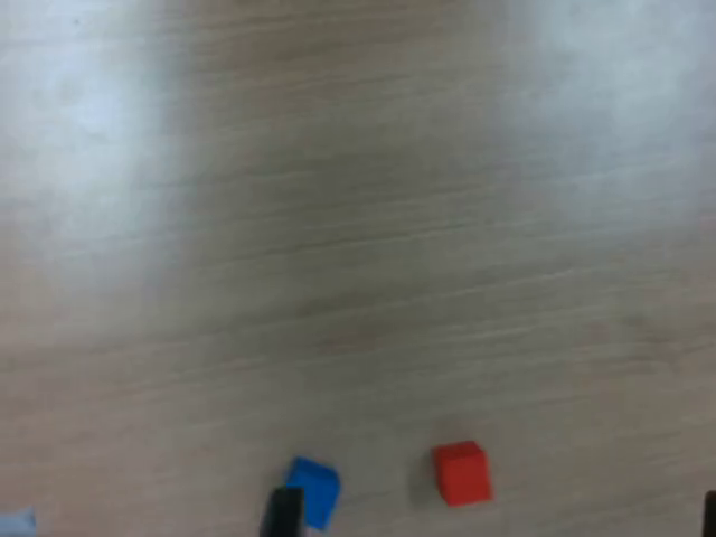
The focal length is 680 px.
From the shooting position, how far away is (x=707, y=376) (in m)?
0.418

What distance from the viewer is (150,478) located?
1.237ft

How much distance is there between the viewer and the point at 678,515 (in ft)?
1.369

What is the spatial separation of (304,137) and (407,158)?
6.0 cm

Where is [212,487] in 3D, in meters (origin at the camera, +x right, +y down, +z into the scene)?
(-0.080, 0.120, 0.381)

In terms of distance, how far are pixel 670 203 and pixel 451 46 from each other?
161 mm

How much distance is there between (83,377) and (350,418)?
0.147m

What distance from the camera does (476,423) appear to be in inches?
15.73

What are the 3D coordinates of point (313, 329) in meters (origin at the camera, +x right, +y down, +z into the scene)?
(-0.025, 0.033, 0.386)

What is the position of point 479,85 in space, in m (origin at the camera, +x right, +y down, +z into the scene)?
(0.070, -0.106, 0.395)

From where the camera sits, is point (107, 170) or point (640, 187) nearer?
point (107, 170)

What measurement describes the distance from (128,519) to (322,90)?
25.9 cm

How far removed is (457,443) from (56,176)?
10.47 inches

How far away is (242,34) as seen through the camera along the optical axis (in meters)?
0.376

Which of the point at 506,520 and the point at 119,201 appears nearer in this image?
the point at 119,201

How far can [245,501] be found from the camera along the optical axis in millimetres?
384

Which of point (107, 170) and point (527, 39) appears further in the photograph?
point (527, 39)

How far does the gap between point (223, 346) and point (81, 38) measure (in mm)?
180

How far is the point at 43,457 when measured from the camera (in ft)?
1.213

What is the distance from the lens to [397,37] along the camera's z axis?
38.7 centimetres

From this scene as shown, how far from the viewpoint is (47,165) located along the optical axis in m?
0.365
